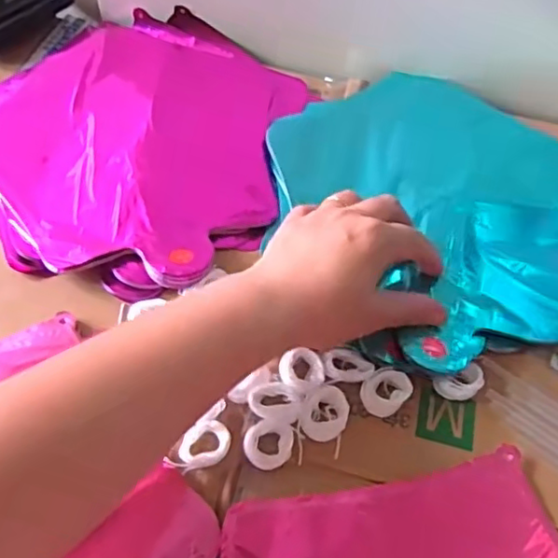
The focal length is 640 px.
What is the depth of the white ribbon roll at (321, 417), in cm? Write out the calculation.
Opposite edges: (324, 384), (324, 443)
True span ≈ 3.4 cm
Span in the image = 443 - 384 = 59 px
Depth = focal length × true span / span in the image = 640 × 3.4 / 59 = 36.9 cm
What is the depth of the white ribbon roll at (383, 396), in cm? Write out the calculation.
Opposite edges: (359, 391), (413, 391)
True span ≈ 3.2 cm
Span in the image = 413 - 359 = 54 px
Depth = focal length × true span / span in the image = 640 × 3.2 / 54 = 37.9 cm
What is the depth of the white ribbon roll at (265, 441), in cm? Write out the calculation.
Opposite edges: (268, 418), (268, 471)
True span ≈ 3.0 cm
Span in the image = 471 - 418 = 53 px
Depth = focal length × true span / span in the image = 640 × 3.0 / 53 = 36.2 cm
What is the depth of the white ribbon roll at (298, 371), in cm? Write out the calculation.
Opposite edges: (277, 371), (324, 371)
True span ≈ 2.8 cm
Span in the image = 324 - 277 = 47 px
Depth = focal length × true span / span in the image = 640 × 2.8 / 47 = 38.1 cm
